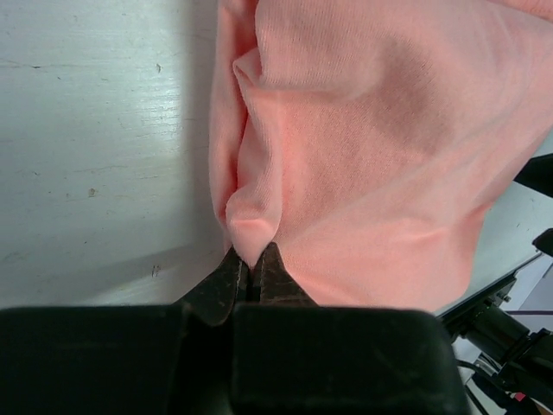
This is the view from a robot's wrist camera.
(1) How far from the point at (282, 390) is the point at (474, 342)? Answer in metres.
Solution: 0.543 metres
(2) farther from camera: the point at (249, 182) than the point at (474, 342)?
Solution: no
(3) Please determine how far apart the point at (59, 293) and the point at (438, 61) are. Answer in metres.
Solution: 0.173 metres
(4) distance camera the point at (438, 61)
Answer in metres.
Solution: 0.136 metres
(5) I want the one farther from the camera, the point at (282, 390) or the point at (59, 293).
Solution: the point at (59, 293)
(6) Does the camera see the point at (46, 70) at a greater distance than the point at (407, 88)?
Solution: no
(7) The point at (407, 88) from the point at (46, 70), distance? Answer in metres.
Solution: 0.128 metres
